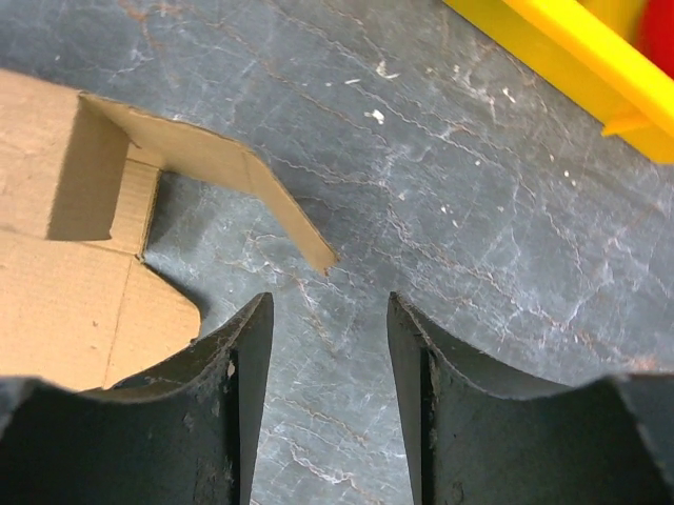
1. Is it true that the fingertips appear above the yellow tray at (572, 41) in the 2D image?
nope
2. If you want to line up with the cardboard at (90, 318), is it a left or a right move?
left
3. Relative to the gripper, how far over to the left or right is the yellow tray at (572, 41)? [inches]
right 4.1 in
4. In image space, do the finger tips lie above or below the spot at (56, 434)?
above
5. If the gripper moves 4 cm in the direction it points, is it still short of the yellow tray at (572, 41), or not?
yep
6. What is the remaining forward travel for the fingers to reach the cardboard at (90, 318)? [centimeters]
~3.5 cm
